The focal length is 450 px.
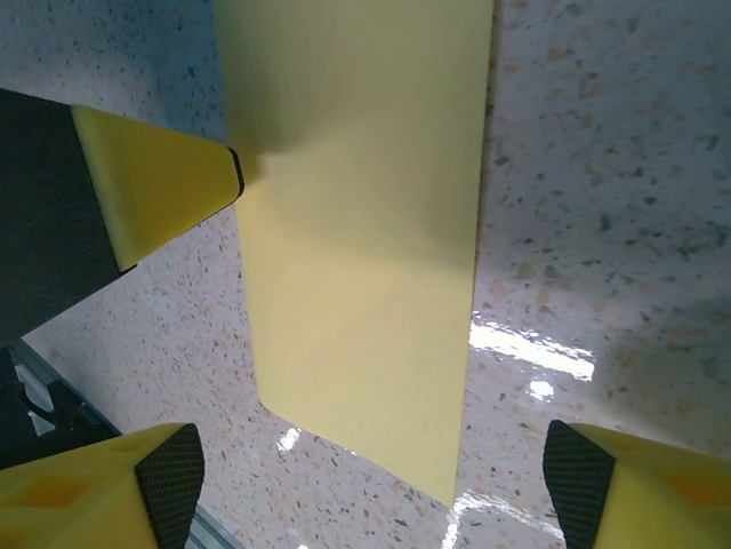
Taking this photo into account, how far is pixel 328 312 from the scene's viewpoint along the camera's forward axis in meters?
0.156

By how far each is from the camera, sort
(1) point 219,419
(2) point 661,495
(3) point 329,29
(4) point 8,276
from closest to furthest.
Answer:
(2) point 661,495, (4) point 8,276, (3) point 329,29, (1) point 219,419

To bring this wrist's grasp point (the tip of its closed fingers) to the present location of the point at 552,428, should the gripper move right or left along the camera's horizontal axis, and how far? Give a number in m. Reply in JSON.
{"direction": "right", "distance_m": 0.036}

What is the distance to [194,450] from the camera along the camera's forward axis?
9.1 cm

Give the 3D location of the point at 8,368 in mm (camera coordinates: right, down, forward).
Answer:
(-483, 121, 597)

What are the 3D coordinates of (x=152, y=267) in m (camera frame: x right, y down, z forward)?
(-0.115, -0.006, 0.239)

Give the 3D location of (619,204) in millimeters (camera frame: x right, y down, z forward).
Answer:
(51, -15, 89)

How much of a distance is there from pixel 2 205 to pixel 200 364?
0.156 m

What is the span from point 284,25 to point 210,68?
4.3 centimetres

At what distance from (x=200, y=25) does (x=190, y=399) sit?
192 mm

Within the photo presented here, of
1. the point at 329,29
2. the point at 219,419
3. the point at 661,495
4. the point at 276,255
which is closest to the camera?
the point at 661,495

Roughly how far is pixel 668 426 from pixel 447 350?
0.054 m

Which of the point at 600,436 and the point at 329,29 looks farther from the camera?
the point at 329,29

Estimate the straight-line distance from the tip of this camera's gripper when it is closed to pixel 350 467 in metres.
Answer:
0.088

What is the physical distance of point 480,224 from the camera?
4.32 inches

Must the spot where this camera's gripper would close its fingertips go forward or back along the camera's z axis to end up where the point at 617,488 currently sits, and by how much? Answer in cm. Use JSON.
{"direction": "back", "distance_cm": 2.5}

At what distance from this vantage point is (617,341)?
9.6cm

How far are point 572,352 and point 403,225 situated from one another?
54mm

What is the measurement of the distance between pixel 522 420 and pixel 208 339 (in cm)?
15.8

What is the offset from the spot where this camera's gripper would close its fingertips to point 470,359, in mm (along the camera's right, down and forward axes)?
(27, -13, 30)

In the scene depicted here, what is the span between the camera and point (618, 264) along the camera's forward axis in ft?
0.302

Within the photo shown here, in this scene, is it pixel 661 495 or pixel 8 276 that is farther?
pixel 8 276

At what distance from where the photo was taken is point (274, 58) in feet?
0.457

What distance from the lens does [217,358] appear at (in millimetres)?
220

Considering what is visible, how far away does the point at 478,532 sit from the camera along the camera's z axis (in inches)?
5.44

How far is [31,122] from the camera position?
8.9 centimetres

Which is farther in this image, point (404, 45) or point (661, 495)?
point (404, 45)
